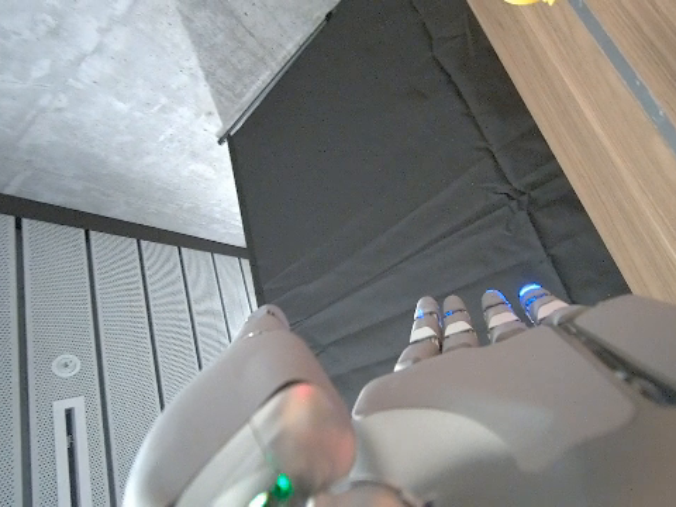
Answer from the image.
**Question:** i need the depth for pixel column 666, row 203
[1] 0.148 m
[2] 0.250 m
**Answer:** [2]

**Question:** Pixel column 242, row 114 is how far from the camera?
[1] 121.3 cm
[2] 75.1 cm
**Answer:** [1]

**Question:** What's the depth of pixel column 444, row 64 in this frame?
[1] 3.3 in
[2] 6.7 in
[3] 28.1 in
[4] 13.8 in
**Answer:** [3]

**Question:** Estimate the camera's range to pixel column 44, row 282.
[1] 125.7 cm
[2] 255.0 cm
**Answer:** [1]

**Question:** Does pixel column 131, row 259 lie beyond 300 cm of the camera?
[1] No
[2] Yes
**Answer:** [1]

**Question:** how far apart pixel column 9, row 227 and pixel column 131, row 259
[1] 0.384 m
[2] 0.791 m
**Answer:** [1]

